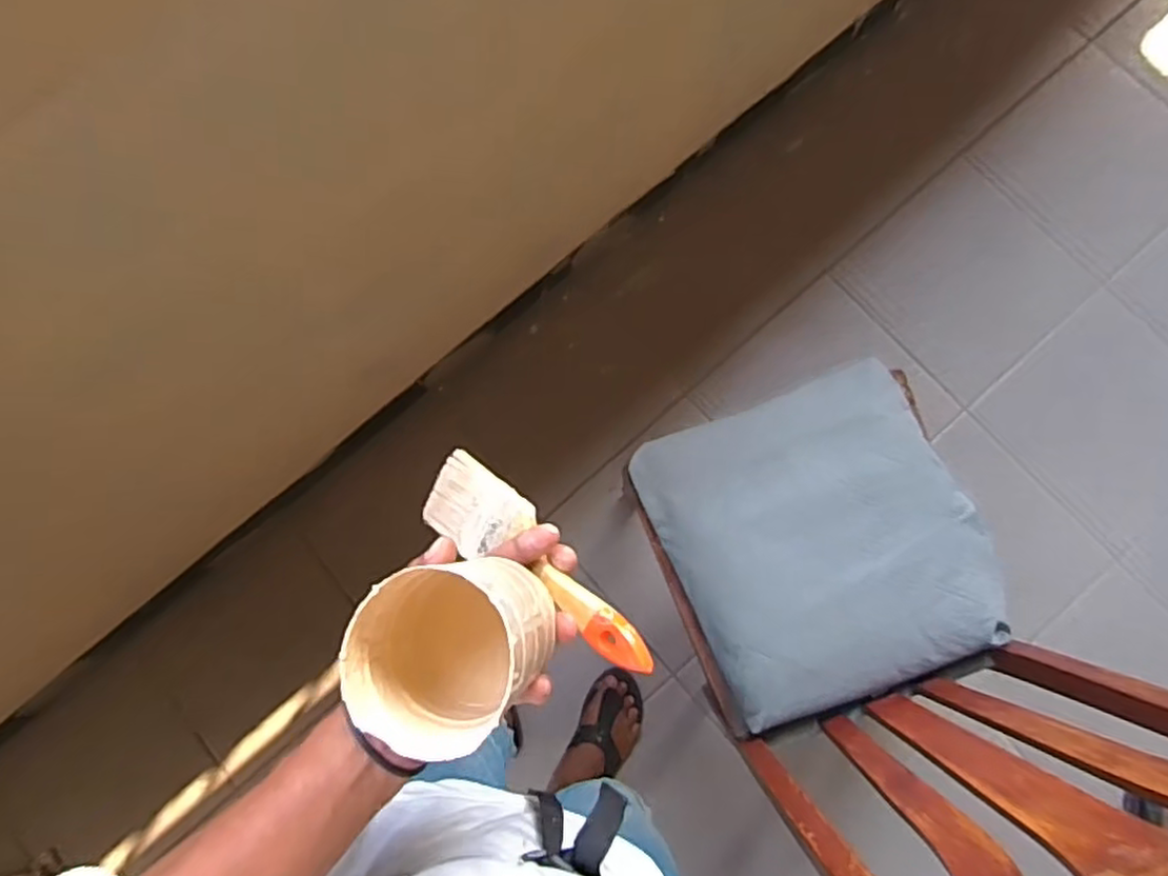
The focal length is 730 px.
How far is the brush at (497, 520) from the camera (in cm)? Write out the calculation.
Edges: (434, 482), (652, 657)
Actual span across the line of sight ≈ 19.0 cm
Apparent span = √((652 − 434)² + (657 − 482)²) = 280 px
Distance = focal length × actual span ÷ apparent span = 730 × 19.0 ÷ 280 = 49.5 cm
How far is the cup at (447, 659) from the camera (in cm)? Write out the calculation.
Edges: (338, 654), (552, 654)
Actual span across the line of sight ≈ 12.0 cm
Apparent span = 552 − 338 = 214 px
Distance = focal length × actual span ÷ apparent span = 730 × 12.0 ÷ 214 = 40.9 cm
